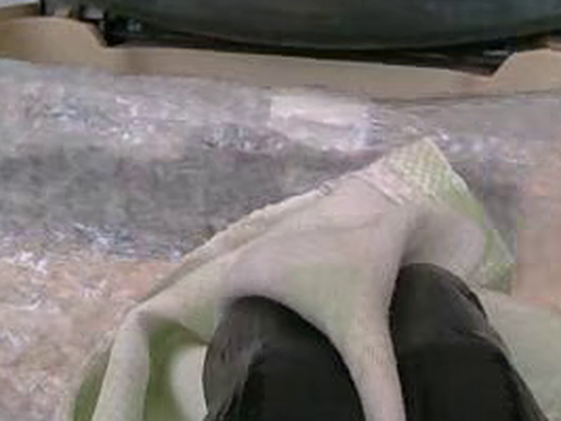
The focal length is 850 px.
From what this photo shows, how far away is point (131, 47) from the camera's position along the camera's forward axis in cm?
68.1

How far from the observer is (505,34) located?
59.1 centimetres

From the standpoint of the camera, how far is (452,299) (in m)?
0.08

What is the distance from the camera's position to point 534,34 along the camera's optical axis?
1.933 feet

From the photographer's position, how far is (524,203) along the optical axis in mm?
292

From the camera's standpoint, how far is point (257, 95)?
34.3cm

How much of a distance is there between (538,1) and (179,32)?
0.865 ft

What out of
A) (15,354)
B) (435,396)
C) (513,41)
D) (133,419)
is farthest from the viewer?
(513,41)

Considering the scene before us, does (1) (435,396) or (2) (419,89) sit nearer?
(1) (435,396)

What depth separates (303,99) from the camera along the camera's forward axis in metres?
0.34

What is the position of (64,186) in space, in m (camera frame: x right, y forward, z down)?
(-0.078, 0.310, -0.009)

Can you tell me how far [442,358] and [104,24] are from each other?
0.65 meters

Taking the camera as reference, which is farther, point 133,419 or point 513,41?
point 513,41

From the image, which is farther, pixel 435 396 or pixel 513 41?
pixel 513 41

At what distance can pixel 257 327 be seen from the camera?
75 millimetres

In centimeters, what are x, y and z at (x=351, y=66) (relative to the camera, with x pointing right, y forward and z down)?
(5.3, 63.6, -10.6)

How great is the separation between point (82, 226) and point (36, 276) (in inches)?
0.96

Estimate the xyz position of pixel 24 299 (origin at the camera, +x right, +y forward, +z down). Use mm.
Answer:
(-84, 280, 29)

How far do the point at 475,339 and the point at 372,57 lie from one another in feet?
1.91

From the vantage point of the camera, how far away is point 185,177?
31.3 cm

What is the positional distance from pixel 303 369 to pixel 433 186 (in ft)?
0.17

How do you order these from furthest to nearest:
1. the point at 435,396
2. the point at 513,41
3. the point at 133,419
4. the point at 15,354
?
1. the point at 513,41
2. the point at 15,354
3. the point at 133,419
4. the point at 435,396
